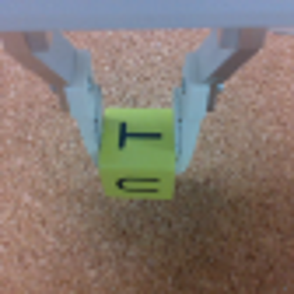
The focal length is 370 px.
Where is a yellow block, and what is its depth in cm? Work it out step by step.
Location: (138, 155)
Endpoints: (99, 154), (173, 154)
Apparent size = 173 - 99 = 74 px
Actual size ≈ 3.7 cm
Depth = focal length × actual size / apparent size = 370 × 3.7 / 74 = 18.5 cm
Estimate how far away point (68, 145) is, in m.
0.248
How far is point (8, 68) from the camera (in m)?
0.292
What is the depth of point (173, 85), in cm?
27.3
